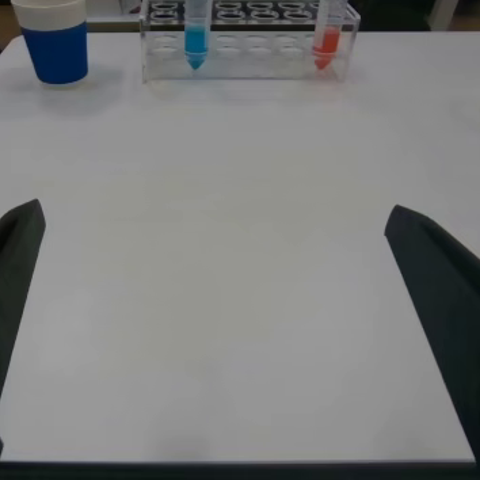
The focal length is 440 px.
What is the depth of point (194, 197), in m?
0.361
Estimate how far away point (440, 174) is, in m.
0.383
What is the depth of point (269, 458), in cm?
21.6
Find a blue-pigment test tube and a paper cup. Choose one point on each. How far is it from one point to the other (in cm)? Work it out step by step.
Blue-pigment test tube: at (194, 53), depth ~ 49.1 cm
Paper cup: at (50, 11), depth ~ 43.5 cm
Gap in the image plane ~ 14.7 cm
Depth gap = 49.1 - 43.5 = 5.6 cm
Total distance = sqrt(gap in the image plane**2 + depth gap**2) = sqrt(14.7**2 + 5.6**2) = 15.7 cm
